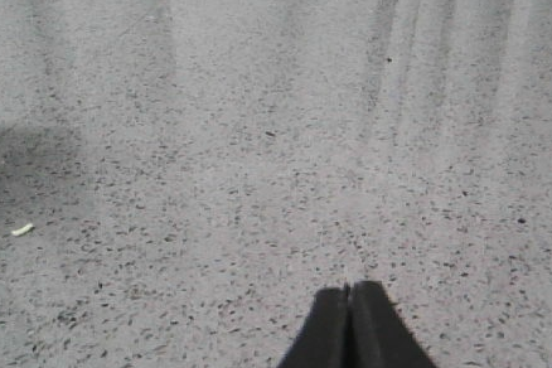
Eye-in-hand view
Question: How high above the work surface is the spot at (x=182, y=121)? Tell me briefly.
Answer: Its height is 0.0 inches.

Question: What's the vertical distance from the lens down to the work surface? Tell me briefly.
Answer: It's 5.8 inches up.

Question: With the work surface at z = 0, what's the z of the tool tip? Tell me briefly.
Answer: The tips are 2.3 inches up.

